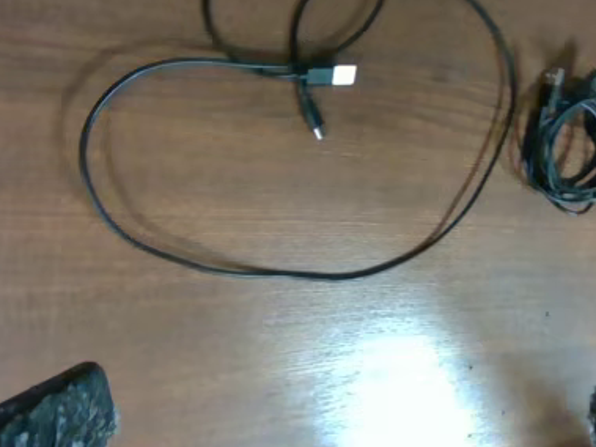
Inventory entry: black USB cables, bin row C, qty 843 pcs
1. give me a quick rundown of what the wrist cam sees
A brown surface with a dark cable looped across it and its connector ends near the top middle. Another dark cable is coiled up at the right edge. There's a bright glare patch at the bottom and a dark, mottled gripper-like piece in the lower left corner.
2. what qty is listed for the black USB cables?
843 pcs
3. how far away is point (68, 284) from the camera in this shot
About 29 cm.
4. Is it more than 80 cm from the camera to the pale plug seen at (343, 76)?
No.
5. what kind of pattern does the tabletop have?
wood grain
